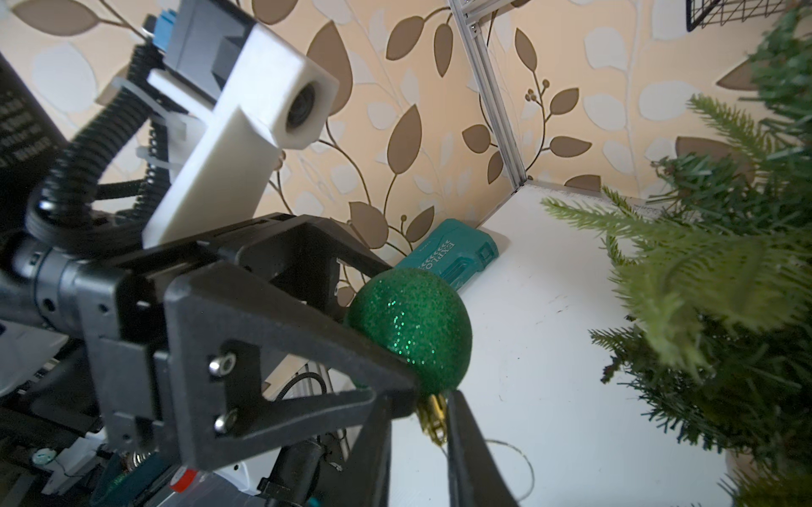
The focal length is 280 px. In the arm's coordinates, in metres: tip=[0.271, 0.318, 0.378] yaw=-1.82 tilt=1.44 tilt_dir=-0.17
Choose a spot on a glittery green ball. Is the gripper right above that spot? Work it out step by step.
Glittery green ball: pixel (411, 327)
Spot straight below the gripper: below the picture
Gap right in the picture ≈ 0.002 m
Gap up in the picture ≈ 0.028 m
Picture right, in the arm's axes = (cos(yaw), sin(yaw)) = (cos(-1.82), sin(-1.82)) = (-0.247, -0.969)
Picture up, in the arm's axes = (-sin(yaw), cos(yaw)) = (0.969, -0.247)
Move = gap right · picture right + gap up · picture up = 0.002 · (-0.247, -0.969) + 0.028 · (0.969, -0.247) = (0.027, -0.009) m
New position = tip + move = (0.271, 0.318) + (0.027, -0.009) = (0.298, 0.309) m
Length of the move = √(0.027² + (-0.009)²) = 0.028 m
Lined up (within 0.02 m)? 0.028 ≥ 0.02, so no
